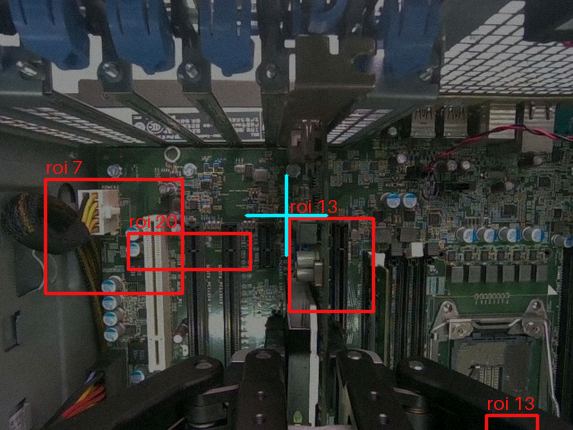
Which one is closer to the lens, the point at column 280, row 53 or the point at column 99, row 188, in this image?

That's the point at column 280, row 53.

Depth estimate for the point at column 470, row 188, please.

It's 20.5 cm away.

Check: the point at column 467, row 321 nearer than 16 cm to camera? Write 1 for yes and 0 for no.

0

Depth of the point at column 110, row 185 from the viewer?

The point at column 110, row 185 sits about 19.7 cm away.

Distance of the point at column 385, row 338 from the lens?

17.9 cm, roughly.

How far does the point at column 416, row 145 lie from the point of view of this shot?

The camera is 20.0 cm from the point at column 416, row 145.

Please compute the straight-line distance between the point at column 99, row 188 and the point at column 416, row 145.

They're about 18.1 cm apart.

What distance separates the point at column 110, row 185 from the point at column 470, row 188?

I get 20.7 cm.

